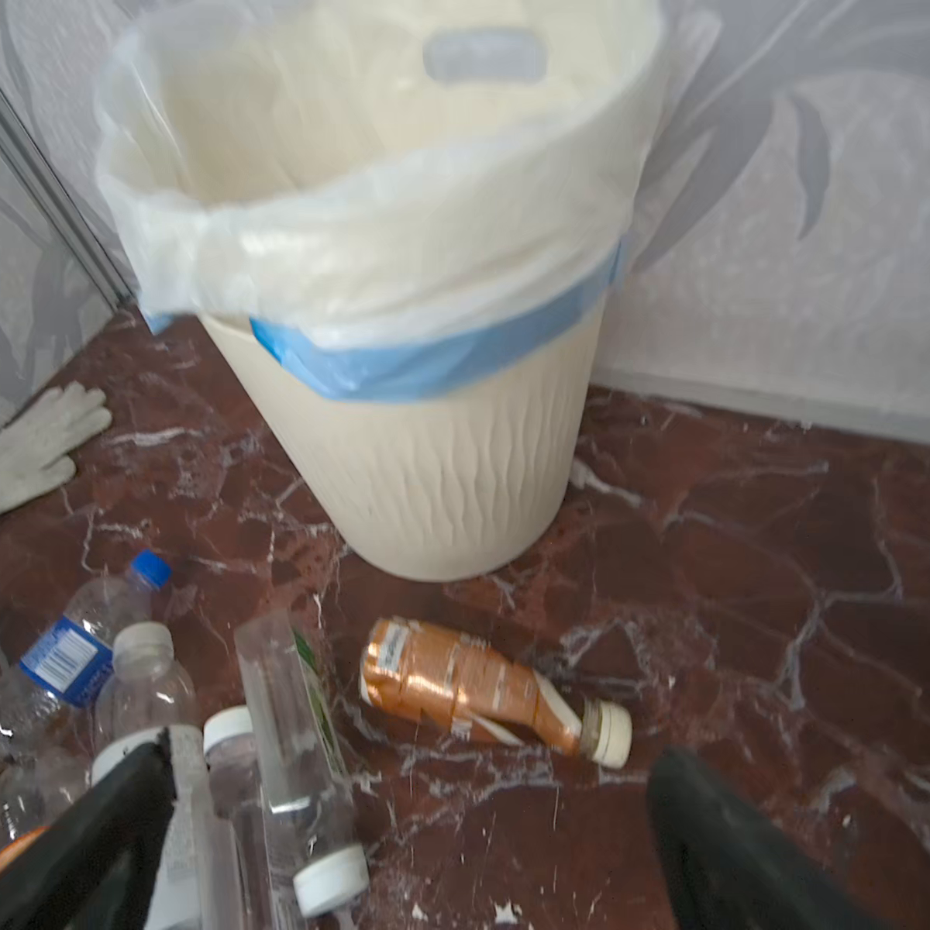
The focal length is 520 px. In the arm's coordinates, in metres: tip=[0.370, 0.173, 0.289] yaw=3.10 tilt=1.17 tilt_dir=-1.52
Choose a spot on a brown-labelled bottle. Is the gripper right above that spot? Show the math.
Brown-labelled bottle: at (467, 684)
Spot straight below the gripper: (490, 882)
Offset right in the image ≈ -0.001 m
Offset up in the image ≈ 0.087 m
Image right, in the arm's axes = (cos(yaw), sin(yaw)) = (cos(3.10), sin(3.10)) = (-0.999, 0.042)
Image up, in the arm's axes = (-sin(yaw), cos(yaw)) = (-0.042, -0.999)
Move = offset right × image right + offset up × image up = -0.001 × (-0.999, 0.042) + 0.087 × (-0.042, -0.999) = (-0.003, -0.087) m
Target = tip + move = (0.370, 0.173) + (-0.003, -0.087) = (0.367, 0.086) m
Distance to move = √((-0.003)² + (-0.087)²) = 0.087 m
Lined up (within 0.02 m)? 0.087 ≥ 0.02, so no
